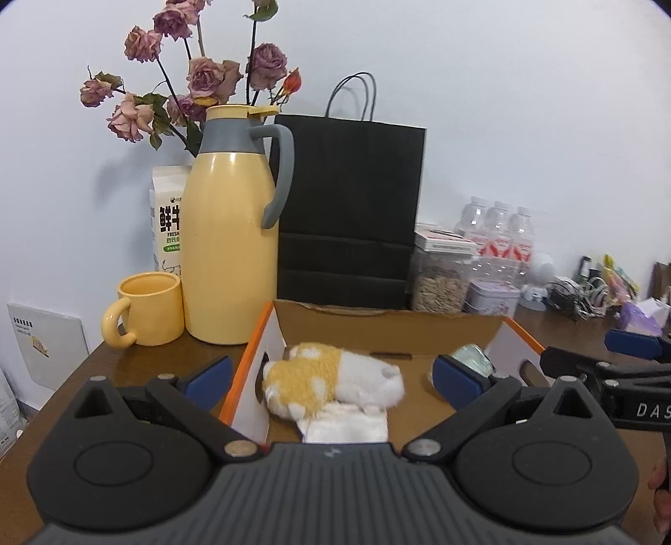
Camera-to-point at (137, 149) range? No need to be exact. Tell me briefly.
Answer:
Around 54 cm.
the depth at the point at (454, 265)? No need to be exact. Tell me briefly.
Answer:
Somewhere near 52 cm.
Checking: how far is the point at (159, 236) from my camera right now? No need to be exact. Tell me briefly.
Answer:
43 cm or so.
From where this photo was taken, how far away is the point at (449, 221)? No need to be exact. Tell me briefly.
Answer:
Somewhere near 63 cm.
depth from camera for the point at (330, 292)
No need to be exact. Tell me briefly.
Answer:
About 54 cm from the camera.
How far does the point at (330, 292) sit from the point at (449, 221)? No need to be exact. Tell me briefly.
Answer:
I get 31 cm.
